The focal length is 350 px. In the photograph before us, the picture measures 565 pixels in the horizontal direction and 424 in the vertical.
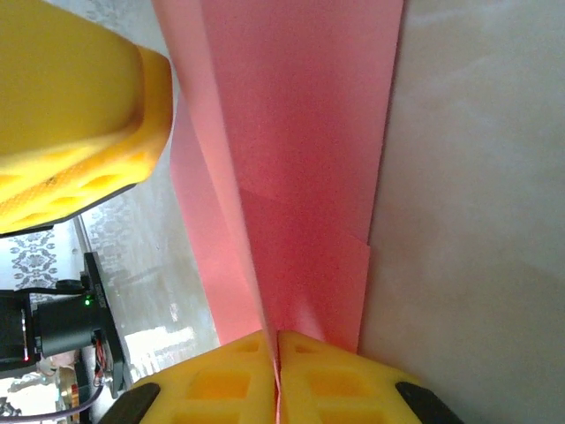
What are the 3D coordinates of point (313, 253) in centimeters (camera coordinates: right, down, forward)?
(0.8, 0.9, 8.4)

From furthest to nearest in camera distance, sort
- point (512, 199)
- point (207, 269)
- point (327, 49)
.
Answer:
point (207, 269)
point (327, 49)
point (512, 199)

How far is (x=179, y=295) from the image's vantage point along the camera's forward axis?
18.5 centimetres

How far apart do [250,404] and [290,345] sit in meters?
0.022

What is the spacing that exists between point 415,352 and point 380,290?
0.045 ft

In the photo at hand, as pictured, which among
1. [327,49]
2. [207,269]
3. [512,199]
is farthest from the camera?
[207,269]

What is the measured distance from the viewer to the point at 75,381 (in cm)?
70.5

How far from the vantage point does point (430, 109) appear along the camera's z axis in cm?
6.2

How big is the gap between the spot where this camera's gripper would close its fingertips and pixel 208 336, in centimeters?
7.5

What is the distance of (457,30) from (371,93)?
0.70 inches

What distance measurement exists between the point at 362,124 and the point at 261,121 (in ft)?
0.086

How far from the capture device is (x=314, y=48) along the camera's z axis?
2.90 inches

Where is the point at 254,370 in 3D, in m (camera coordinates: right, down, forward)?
(-0.006, 0.031, 0.069)

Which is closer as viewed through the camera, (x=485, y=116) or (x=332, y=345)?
(x=485, y=116)

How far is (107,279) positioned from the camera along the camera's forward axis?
38.9 cm

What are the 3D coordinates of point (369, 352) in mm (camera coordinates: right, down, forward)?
(20, 31, 79)

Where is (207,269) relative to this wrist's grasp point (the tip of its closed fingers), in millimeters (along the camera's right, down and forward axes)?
(-31, -13, 48)

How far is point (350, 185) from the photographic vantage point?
0.076 meters

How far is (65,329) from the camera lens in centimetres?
38.4

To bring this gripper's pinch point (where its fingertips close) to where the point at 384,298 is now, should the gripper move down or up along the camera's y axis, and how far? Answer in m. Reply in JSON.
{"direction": "up", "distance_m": 0.018}

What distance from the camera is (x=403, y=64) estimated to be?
65 mm

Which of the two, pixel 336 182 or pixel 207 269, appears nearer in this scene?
pixel 336 182

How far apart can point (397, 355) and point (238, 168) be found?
0.059m

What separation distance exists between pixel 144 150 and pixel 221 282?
7.6cm

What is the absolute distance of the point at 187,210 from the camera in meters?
0.149

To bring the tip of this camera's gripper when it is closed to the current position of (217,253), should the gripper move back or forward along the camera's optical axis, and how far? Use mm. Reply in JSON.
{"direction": "forward", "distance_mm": 40}

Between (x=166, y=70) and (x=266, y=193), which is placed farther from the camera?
(x=266, y=193)
